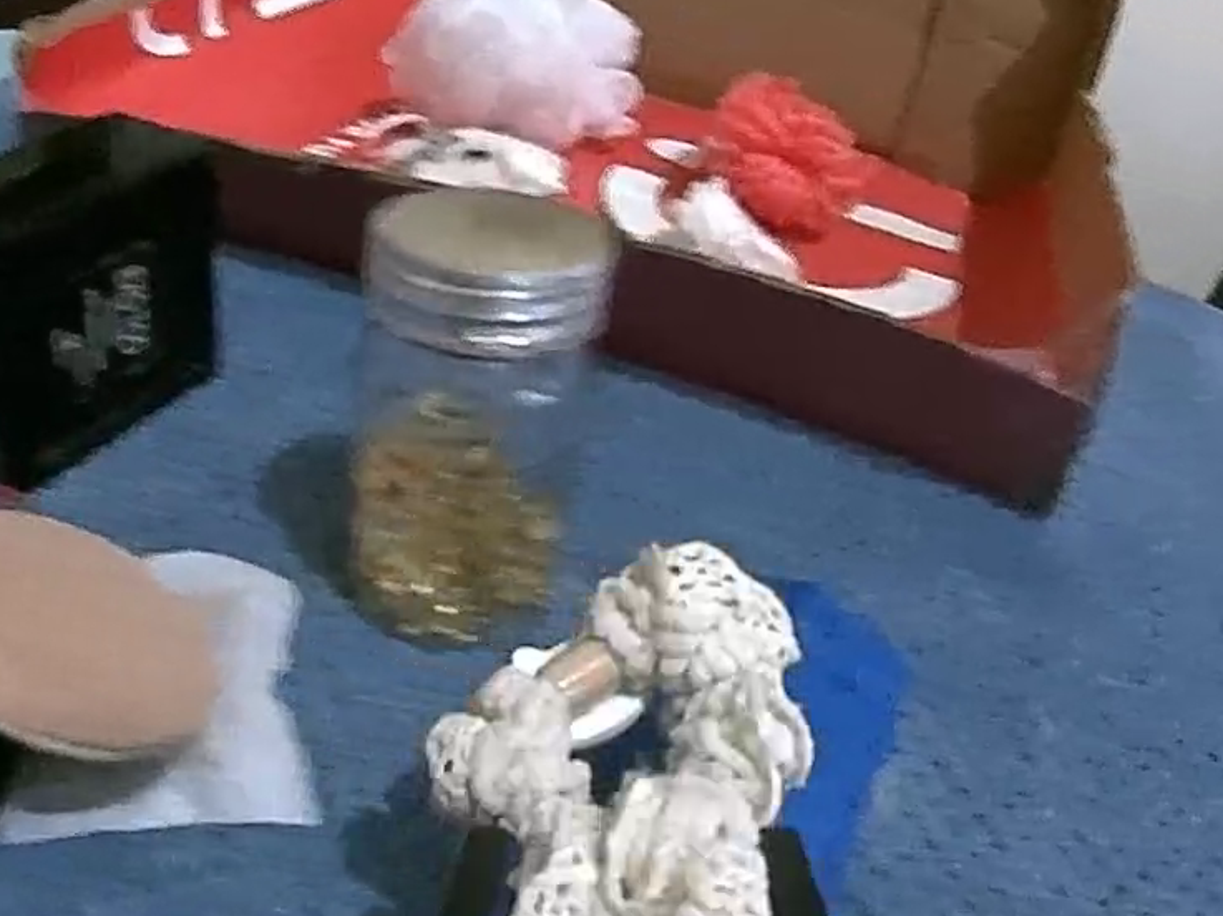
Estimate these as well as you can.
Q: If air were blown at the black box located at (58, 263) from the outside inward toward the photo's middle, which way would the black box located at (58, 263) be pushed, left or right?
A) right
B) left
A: A) right
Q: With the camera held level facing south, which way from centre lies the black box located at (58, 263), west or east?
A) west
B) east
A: B) east
